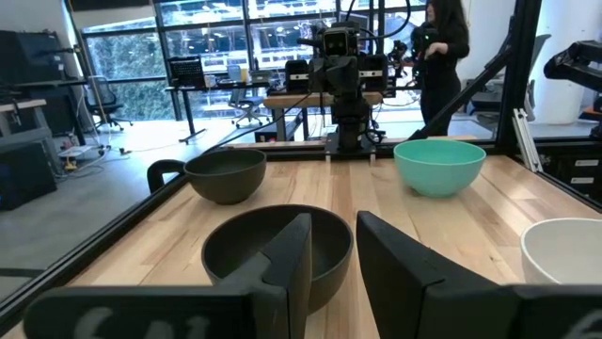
From the wrist camera view, how far is the teal-green bowl seen at (434, 170) from the fingertips in meters? Number only. 0.429
